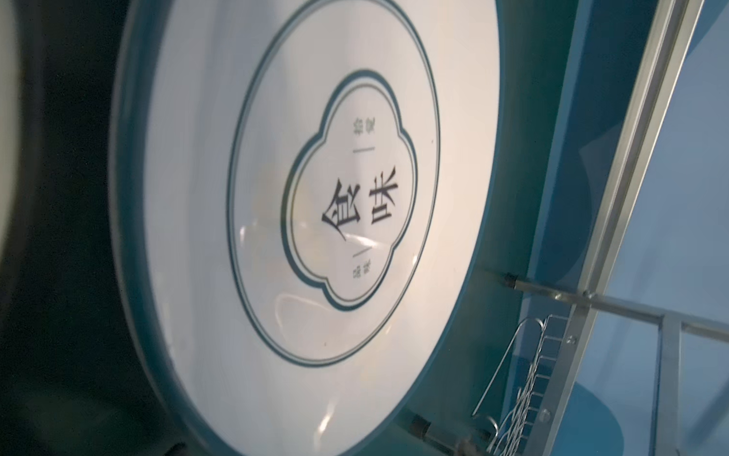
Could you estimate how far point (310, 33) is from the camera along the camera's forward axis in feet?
0.306

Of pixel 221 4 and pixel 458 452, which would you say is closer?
pixel 221 4

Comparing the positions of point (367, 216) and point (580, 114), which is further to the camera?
point (580, 114)

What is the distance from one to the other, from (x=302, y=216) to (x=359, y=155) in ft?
0.110

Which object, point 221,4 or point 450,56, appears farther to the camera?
point 450,56

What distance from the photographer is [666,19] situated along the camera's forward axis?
33.1 cm

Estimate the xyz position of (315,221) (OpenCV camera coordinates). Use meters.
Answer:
(-0.017, -0.001, 0.109)

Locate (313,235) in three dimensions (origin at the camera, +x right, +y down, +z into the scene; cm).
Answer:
(-1.8, 0.3, 10.9)

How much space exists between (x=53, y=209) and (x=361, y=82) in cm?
9.3

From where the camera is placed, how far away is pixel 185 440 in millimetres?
86

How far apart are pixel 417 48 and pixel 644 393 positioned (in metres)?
0.610

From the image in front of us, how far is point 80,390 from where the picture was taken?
0.205 feet

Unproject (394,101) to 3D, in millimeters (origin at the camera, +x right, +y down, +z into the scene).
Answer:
(10, -44, 133)

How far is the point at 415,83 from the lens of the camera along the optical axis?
142 mm

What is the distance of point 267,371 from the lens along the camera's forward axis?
0.323 feet

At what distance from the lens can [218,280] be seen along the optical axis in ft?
0.262

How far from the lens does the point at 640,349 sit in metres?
0.494

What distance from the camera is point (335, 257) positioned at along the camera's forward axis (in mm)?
121

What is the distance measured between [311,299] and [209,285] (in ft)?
0.138

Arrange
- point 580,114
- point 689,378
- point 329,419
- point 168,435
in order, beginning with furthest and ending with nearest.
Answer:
point 689,378 > point 580,114 > point 329,419 > point 168,435

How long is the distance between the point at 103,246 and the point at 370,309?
10.7 centimetres

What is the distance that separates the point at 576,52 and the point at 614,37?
0.031 meters

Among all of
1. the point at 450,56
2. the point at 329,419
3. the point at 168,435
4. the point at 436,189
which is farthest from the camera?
the point at 436,189
